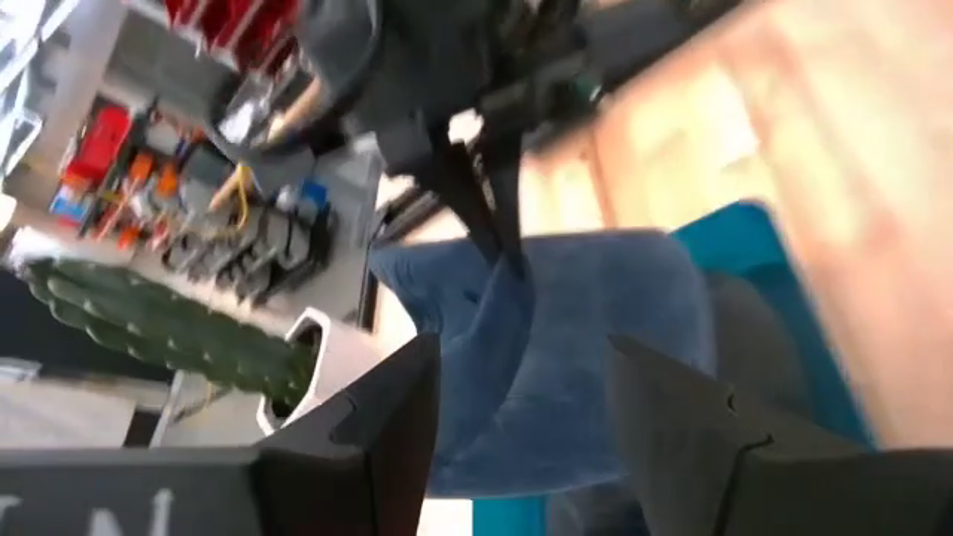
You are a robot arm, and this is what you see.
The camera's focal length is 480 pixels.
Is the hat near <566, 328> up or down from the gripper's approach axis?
It's down in the gripper's frame.

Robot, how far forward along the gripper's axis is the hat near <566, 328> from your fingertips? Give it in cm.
I'd say 11.0cm.

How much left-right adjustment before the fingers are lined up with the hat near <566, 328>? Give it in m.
0.030m right or so.

